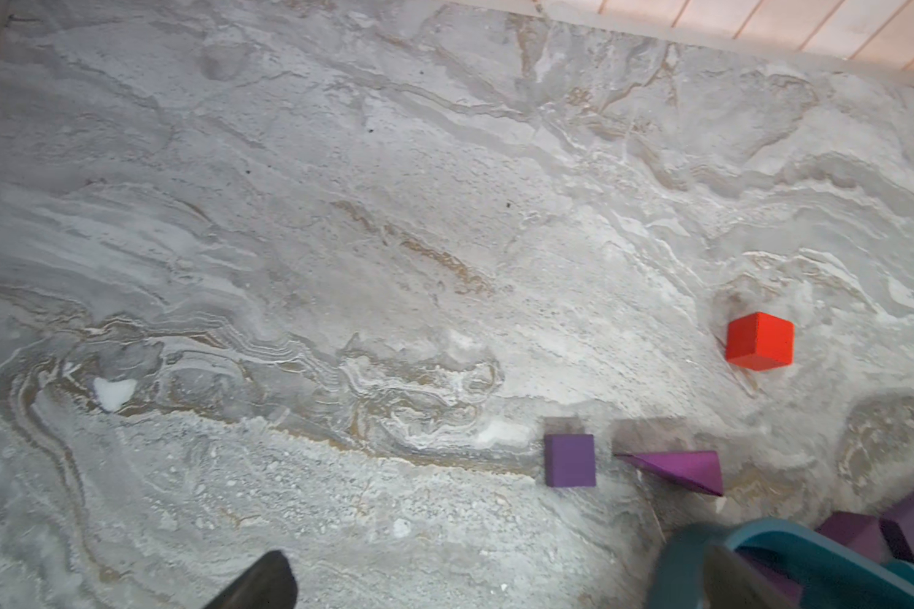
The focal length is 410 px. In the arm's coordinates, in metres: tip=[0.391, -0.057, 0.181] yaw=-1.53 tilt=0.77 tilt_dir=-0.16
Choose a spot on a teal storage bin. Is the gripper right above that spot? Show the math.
Teal storage bin: pixel (872, 608)
Spot straight below the gripper: (447, 499)
Error right in the picture ≈ 0.256 m
Error up in the picture ≈ -0.061 m
Picture right, in the arm's axes = (cos(yaw), sin(yaw)) = (cos(-1.53), sin(-1.53)) = (0.041, -0.999)
Picture up, in the arm's axes = (-sin(yaw), cos(yaw)) = (0.999, 0.041)
Move = error right · picture right + error up · picture up = 0.256 · (0.041, -0.999) + (-0.061) · (0.999, 0.041) = (-0.050, -0.258) m
Goal = tip + move = (0.391, -0.057) + (-0.050, -0.258) = (0.341, -0.315) m
Distance to move = √((-0.050)² + (-0.258)²) = 0.263 m
Lined up (within 0.02 m)? 0.263 ≥ 0.02, so no
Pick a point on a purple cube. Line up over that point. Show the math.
Purple cube: pixel (570, 455)
Spot straight below the gripper: (447, 499)
Error right in the picture ≈ 0.074 m
Error up in the picture ≈ 0.023 m
Picture right, in the arm's axes = (cos(yaw), sin(yaw)) = (cos(-1.53), sin(-1.53)) = (0.041, -0.999)
Picture up, in the arm's axes = (-sin(yaw), cos(yaw)) = (0.999, 0.041)
Move = error right · picture right + error up · picture up = 0.074 · (0.041, -0.999) + 0.023 · (0.999, 0.041) = (0.026, -0.073) m
Goal = tip + move = (0.391, -0.057) + (0.026, -0.073) = (0.417, -0.130) m
Distance to move = √(0.026² + (-0.073)²) = 0.077 m
Lined up to begin with (within 0.02 m)? 0.077 ≥ 0.02, so no
